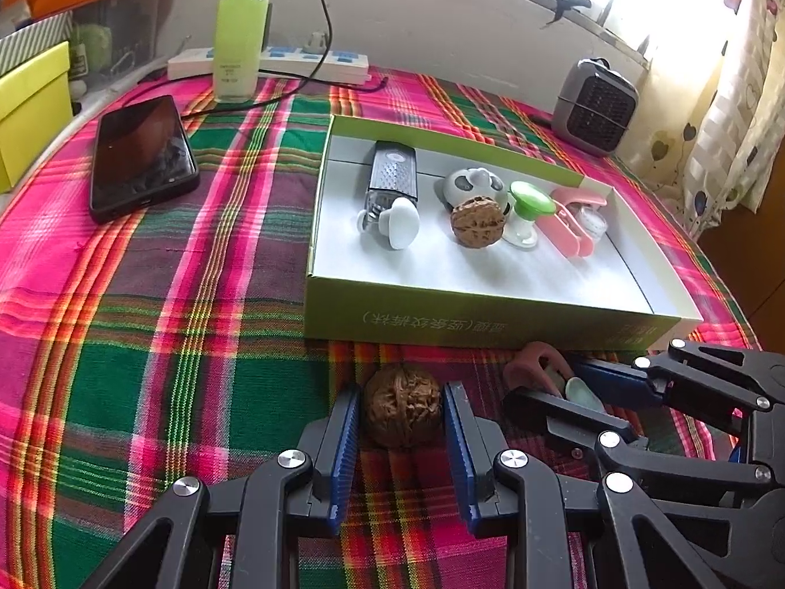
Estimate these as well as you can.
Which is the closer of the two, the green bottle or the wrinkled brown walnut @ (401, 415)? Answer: the wrinkled brown walnut
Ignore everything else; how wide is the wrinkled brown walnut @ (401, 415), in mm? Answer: about 25 millimetres
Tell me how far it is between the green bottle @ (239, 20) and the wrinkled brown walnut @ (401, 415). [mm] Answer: about 329 millimetres
